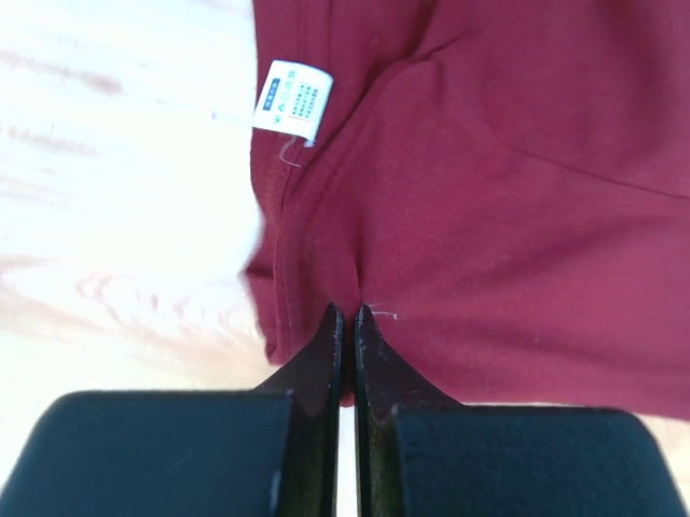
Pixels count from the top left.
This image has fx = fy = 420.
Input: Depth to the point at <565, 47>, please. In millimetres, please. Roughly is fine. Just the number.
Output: 153
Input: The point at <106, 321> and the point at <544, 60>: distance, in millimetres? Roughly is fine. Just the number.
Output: 205
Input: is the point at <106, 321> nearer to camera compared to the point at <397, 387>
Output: No
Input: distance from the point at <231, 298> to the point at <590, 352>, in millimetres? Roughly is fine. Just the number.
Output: 171
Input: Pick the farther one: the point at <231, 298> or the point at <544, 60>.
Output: point at <231, 298>
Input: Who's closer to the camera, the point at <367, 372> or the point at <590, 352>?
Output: point at <367, 372>
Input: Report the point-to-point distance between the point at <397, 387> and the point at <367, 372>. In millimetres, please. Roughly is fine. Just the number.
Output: 10
